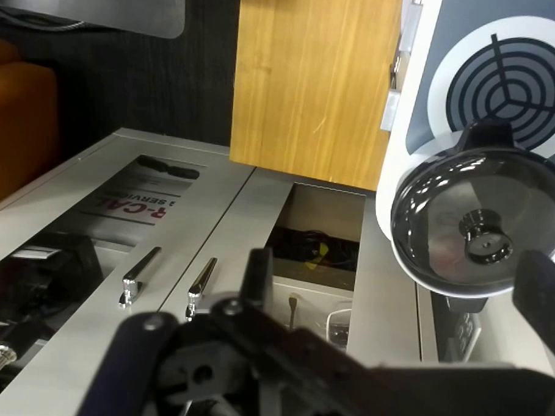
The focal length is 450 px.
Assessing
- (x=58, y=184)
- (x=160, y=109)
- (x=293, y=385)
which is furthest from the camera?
(x=160, y=109)

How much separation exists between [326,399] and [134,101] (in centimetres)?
137.7

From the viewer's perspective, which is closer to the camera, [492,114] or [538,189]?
[538,189]

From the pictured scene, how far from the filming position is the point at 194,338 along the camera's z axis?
0.372 ft

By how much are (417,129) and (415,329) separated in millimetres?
506

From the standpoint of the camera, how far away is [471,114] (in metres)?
0.333

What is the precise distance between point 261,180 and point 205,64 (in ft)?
1.188

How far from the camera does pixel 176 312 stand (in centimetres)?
73.3

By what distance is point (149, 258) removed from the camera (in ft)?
2.645

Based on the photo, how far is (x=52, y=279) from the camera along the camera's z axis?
33.87 inches

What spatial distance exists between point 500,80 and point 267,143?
653 millimetres

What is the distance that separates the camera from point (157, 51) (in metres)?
1.254

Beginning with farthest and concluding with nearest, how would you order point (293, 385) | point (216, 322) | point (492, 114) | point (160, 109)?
point (160, 109) → point (492, 114) → point (216, 322) → point (293, 385)

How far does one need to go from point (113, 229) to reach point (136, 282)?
0.396 m

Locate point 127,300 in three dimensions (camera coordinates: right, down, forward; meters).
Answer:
(-0.243, 0.151, 0.751)

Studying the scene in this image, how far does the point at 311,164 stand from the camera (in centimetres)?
94.4

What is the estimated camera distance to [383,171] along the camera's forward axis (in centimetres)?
37.1

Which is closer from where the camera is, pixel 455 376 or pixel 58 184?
pixel 455 376

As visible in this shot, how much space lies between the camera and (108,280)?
2.596 ft

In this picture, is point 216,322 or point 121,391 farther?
point 216,322

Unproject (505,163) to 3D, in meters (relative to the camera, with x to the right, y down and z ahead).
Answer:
(0.143, -0.028, 0.272)

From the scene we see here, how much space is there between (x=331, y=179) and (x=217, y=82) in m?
0.503

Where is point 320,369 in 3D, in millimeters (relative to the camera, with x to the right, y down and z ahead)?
(8, 31, 85)
